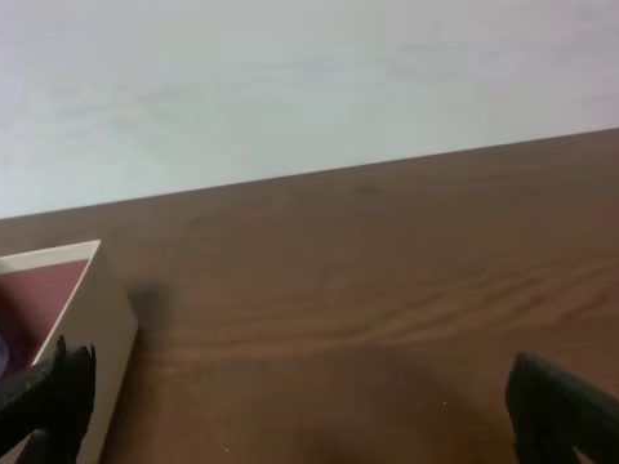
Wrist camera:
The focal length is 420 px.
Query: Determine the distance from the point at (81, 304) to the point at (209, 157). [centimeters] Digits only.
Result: 35.4
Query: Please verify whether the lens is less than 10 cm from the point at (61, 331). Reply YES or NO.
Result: NO
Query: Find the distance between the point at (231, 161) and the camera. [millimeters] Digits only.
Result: 605
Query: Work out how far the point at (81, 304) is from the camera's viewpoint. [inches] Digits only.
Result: 11.1
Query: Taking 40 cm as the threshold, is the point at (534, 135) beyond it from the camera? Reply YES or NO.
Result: YES
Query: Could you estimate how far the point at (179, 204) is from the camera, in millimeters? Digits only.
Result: 590
